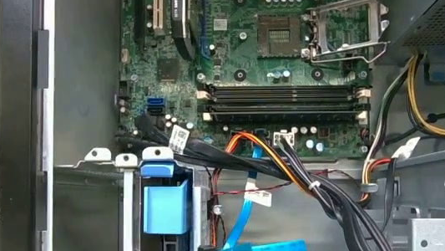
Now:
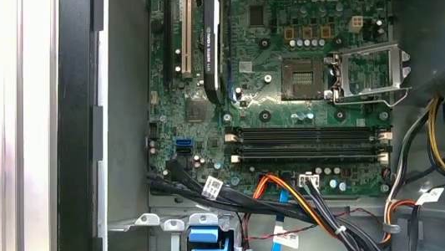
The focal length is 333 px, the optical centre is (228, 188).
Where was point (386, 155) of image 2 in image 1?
[364, 113]
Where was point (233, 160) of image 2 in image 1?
[205, 117]
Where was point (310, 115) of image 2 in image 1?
[287, 74]
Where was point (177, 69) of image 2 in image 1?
[148, 25]
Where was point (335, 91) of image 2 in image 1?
[312, 49]
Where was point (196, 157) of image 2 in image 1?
[168, 116]
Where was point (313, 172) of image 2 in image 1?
[288, 131]
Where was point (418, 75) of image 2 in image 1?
[396, 27]
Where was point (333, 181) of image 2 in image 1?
[310, 142]
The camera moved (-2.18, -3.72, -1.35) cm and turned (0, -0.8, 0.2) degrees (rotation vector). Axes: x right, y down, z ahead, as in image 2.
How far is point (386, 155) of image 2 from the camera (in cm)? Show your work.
Match in image 1: (364, 113)
Lens distortion: small
With the camera's turn undone = (364, 113) rotated by (0, 0.8, -0.2) degrees = (369, 112)
Shift in y = 112 − 155 = -43 px
Pixels from centre = 112 − 188 = -76 px
Depth = (focal length × move down − pixels from centre × move ahead) / shift = (333 × (-3.72) − (-76) × (-1.35)) / (-43) = (-1238.76 − 102.6) / (-43) = -1341.36 / (-43) = 31.2 cm
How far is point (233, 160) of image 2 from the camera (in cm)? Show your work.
Match in image 1: (205, 117)
Lens distortion: small
With the camera's turn undone = (205, 117) rotated by (0, 0.8, -0.2) degrees = (209, 117)
Shift in y = 117 − 160 = -43 px
Pixels from centre = 117 − 188 = -71 px
Depth = (focal length × move down − pixels from centre × move ahead) / shift = (333 × (-3.72) − (-71) × (-1.35)) / (-43) = (-1238.76 − 95.85) / (-43) = -1334.61 / (-43) = 31.0 cm
